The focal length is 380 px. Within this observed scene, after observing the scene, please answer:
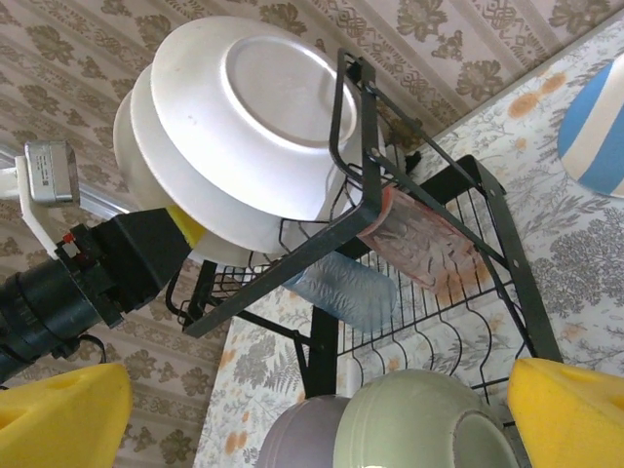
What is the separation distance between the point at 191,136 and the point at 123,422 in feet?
0.622

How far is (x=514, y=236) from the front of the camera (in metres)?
0.380

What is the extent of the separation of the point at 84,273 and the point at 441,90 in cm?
55.6

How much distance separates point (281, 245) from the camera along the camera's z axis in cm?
28.9

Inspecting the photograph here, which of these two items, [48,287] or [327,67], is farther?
[327,67]

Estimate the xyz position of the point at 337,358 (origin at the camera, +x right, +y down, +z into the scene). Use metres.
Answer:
(0.033, 0.179, 0.548)

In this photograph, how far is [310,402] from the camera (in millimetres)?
356

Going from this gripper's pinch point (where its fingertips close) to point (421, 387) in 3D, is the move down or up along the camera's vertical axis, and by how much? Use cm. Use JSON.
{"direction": "down", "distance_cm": 7.6}

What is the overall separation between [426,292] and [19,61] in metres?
0.773

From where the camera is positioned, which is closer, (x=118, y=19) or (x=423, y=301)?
(x=423, y=301)

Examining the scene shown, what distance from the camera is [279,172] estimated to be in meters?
0.257

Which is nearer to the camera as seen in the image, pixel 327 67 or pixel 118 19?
pixel 327 67

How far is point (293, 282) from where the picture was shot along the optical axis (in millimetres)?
437

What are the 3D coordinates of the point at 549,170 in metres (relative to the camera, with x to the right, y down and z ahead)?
(0.266, -0.072, 0.428)

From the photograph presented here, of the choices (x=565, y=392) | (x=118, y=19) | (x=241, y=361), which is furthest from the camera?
(x=241, y=361)

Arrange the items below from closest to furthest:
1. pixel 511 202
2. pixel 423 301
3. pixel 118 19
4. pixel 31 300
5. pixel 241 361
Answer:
1. pixel 31 300
2. pixel 511 202
3. pixel 423 301
4. pixel 118 19
5. pixel 241 361

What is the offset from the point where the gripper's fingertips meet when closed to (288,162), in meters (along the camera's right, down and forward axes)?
(-0.019, -0.084, 0.167)

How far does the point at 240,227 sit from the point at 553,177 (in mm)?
356

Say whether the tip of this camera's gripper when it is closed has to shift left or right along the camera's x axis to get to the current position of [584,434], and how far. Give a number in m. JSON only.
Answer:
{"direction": "right", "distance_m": 0.049}

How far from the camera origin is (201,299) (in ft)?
1.375

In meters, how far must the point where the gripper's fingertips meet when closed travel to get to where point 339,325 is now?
0.489

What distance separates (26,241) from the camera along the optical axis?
0.811m

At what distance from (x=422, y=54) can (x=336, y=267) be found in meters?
0.345

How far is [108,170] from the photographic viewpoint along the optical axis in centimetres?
85.2

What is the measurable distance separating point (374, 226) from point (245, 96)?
17.9 cm

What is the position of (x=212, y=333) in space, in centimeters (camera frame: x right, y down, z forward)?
(-26.8, 26.1, 99.1)

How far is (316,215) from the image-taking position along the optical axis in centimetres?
26.8
